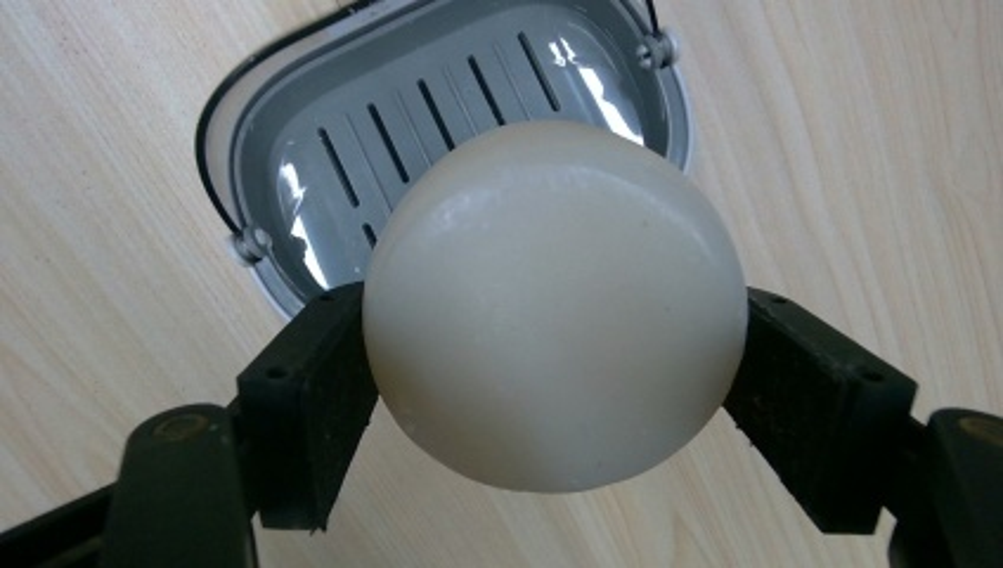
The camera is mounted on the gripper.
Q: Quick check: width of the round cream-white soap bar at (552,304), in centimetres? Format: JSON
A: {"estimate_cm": 6.1}
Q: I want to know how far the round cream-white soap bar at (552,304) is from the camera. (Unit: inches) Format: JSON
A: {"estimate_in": 3.0}
